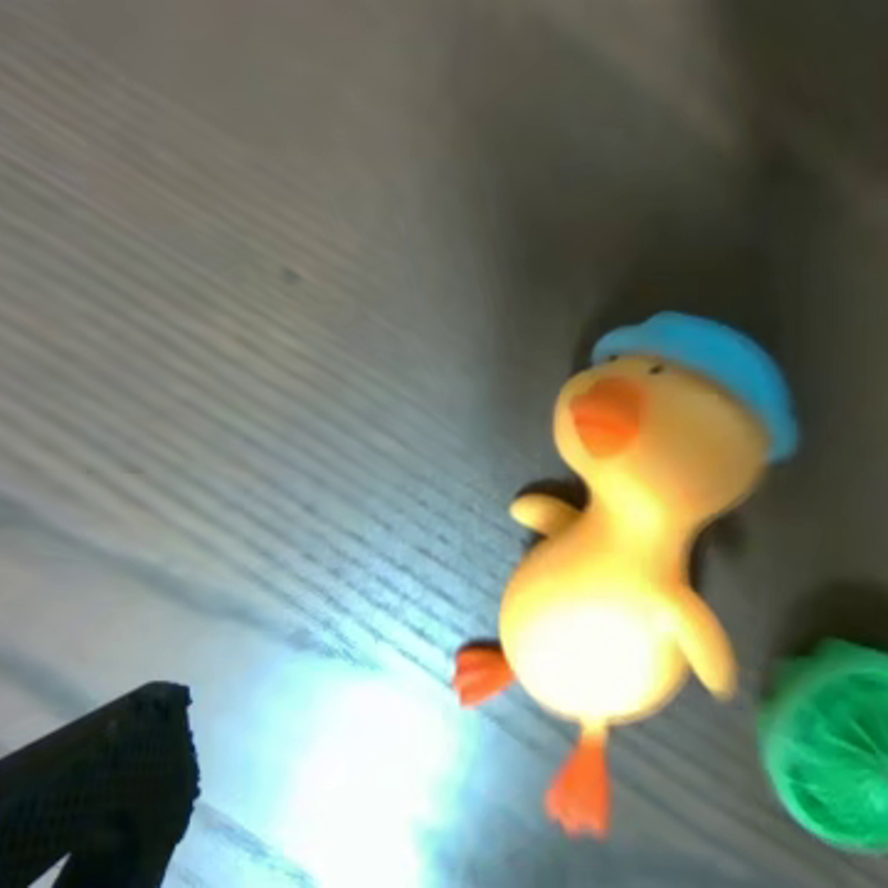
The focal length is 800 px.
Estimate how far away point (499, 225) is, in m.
0.23
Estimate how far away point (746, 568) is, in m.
0.23
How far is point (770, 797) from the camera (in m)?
0.24
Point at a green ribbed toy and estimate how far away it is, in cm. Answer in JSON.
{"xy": [859, 726], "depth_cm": 20.9}
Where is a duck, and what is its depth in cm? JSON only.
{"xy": [672, 410], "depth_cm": 18.3}
